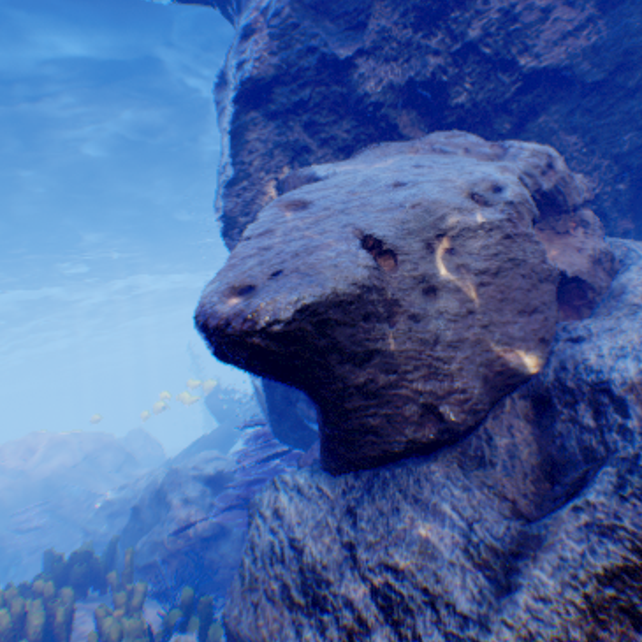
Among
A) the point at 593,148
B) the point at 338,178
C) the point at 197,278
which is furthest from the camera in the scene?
the point at 197,278

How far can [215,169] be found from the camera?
2277 centimetres

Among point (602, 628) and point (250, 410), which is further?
point (250, 410)

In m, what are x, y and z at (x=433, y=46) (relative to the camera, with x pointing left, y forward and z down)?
(-1.05, 4.88, -2.58)

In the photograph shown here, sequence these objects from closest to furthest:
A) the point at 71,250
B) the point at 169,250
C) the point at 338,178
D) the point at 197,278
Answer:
1. the point at 338,178
2. the point at 71,250
3. the point at 169,250
4. the point at 197,278

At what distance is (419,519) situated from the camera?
273cm

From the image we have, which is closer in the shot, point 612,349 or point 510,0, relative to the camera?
point 612,349

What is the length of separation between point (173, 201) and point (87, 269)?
10.6m

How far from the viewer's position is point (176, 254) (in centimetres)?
3408

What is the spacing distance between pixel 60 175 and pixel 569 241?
66.0 feet

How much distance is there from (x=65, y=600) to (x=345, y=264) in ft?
21.3

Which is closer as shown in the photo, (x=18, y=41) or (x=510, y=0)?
(x=510, y=0)

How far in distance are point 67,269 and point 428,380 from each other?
33018 mm

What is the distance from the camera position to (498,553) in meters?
2.44

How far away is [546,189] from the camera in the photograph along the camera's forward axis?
4378mm

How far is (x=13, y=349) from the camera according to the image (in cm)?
5309

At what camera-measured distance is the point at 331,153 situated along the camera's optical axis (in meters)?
5.52

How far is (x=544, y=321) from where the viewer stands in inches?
140

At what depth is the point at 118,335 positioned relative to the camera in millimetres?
58668

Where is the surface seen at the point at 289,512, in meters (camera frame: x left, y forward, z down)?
(0.14, 3.16, 0.97)

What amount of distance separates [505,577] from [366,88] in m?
4.26

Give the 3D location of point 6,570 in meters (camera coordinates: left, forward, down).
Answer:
(8.00, 16.96, 6.25)

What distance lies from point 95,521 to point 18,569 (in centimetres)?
384
